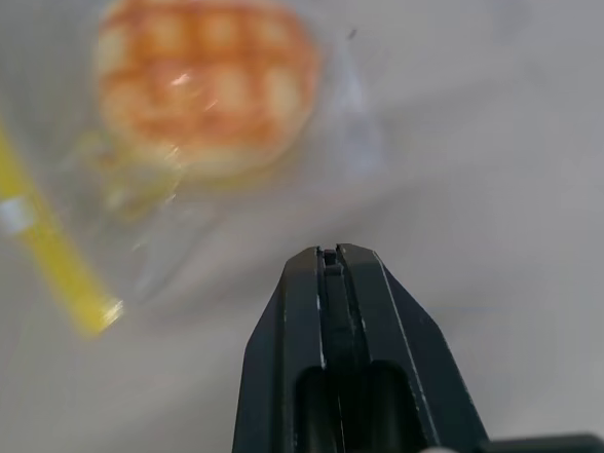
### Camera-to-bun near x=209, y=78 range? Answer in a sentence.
The distance from the camera to the bun near x=209, y=78 is 14.0 centimeters.

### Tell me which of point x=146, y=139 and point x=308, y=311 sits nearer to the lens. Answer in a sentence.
Looking at point x=146, y=139 and point x=308, y=311, the camera sits closer to point x=308, y=311.

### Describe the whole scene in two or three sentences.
A dark gripper points in from the bottom over a plain greyish surface. Toward the upper left is a round, golden-brown baked item with a grid pattern in clear plastic packaging, with a yellow strip beside it. The background is out of focus.

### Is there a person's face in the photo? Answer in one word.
No

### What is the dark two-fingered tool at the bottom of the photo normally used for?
Gripping and picking things up

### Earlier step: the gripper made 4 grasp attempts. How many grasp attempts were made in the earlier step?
4 attempts

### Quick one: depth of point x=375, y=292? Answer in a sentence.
The depth of point x=375, y=292 is 7.0 centimeters.

